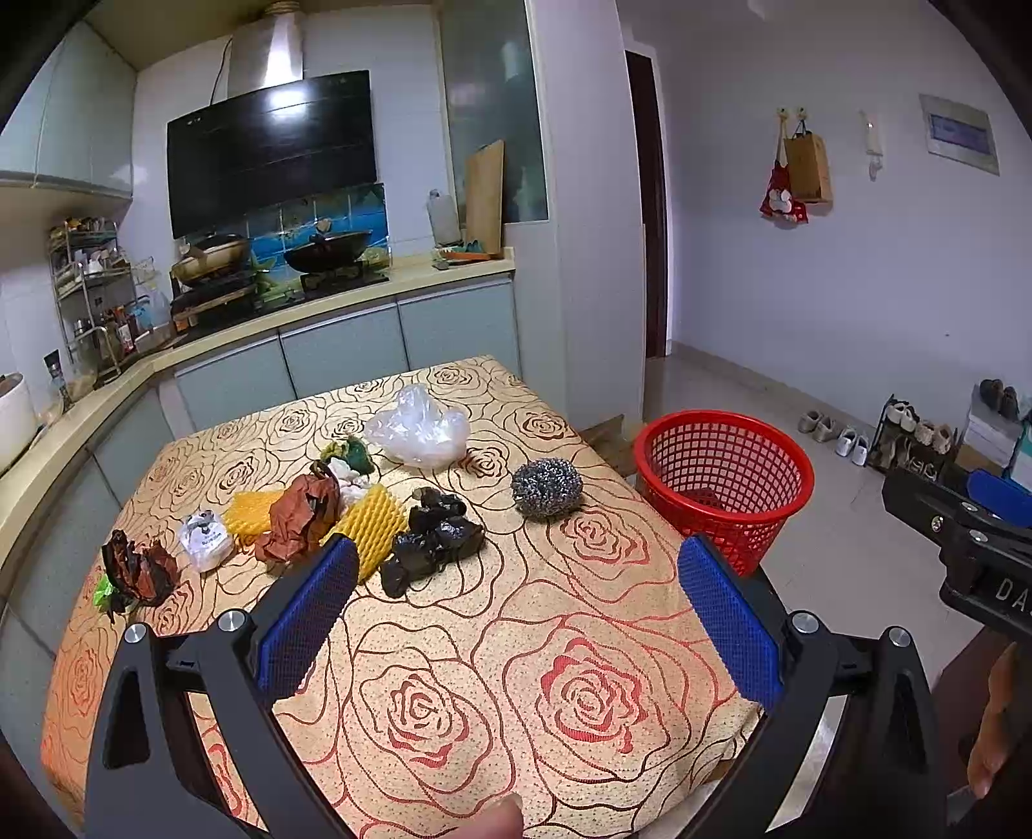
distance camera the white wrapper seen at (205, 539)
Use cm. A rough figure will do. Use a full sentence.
The camera sees the white wrapper seen at (205, 539) at a depth of 29 cm.
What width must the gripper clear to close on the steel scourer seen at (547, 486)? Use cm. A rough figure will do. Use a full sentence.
The steel scourer seen at (547, 486) is approximately 6 cm in width.
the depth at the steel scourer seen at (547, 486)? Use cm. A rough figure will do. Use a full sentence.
The distance between the lens and the steel scourer seen at (547, 486) is 31 cm.
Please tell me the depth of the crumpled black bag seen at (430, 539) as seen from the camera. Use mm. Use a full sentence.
The crumpled black bag seen at (430, 539) is at a depth of 281 mm.
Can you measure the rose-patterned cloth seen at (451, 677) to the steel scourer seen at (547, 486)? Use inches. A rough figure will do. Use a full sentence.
The distance from the rose-patterned cloth seen at (451, 677) to the steel scourer seen at (547, 486) is 6 in.
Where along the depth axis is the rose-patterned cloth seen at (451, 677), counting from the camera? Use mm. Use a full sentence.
Measured from the camera, the rose-patterned cloth seen at (451, 677) is 210 mm away.
